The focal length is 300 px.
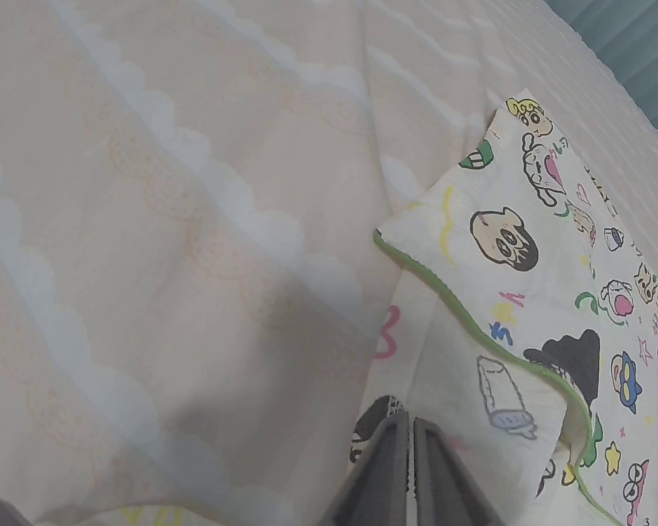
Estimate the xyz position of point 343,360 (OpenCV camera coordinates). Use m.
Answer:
(0.004, 0.033, 0.099)

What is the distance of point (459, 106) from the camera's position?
0.566ft

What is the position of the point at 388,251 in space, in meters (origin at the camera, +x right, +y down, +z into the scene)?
(0.022, -0.005, 0.112)

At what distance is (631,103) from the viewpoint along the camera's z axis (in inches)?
20.19

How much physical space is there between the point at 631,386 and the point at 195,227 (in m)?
0.283

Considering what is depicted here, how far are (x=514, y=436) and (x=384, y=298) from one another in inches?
2.76

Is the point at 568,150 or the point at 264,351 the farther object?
the point at 568,150

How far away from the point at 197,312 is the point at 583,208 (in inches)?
10.49

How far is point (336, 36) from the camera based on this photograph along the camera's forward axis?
0.154 meters

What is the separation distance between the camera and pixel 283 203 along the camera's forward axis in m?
0.116

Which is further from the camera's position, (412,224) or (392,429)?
(412,224)

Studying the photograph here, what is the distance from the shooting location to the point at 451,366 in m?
0.097

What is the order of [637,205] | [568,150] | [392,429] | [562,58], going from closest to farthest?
[392,429]
[568,150]
[637,205]
[562,58]

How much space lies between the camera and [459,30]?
0.228m

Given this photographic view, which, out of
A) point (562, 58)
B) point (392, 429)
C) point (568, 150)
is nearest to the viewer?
point (392, 429)

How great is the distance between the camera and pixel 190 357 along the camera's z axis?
93 millimetres

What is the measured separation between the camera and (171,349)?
0.302 ft

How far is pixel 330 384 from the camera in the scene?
0.315ft

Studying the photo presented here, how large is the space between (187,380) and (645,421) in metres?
0.294

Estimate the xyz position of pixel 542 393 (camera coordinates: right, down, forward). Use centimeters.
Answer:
(7.9, 5.2, 8.9)

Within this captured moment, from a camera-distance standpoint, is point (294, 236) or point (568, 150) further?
point (568, 150)

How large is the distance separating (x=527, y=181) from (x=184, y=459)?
0.216 meters

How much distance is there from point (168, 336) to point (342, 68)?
0.478 feet
